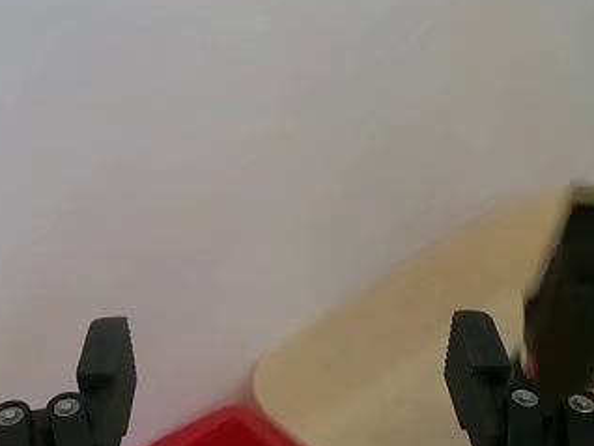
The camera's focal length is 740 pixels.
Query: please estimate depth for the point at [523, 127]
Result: 57.1 cm.
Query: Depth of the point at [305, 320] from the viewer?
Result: 47.3 cm.
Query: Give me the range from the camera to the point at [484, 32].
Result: 50.4 cm.
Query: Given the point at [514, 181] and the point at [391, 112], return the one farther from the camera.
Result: The point at [514, 181].
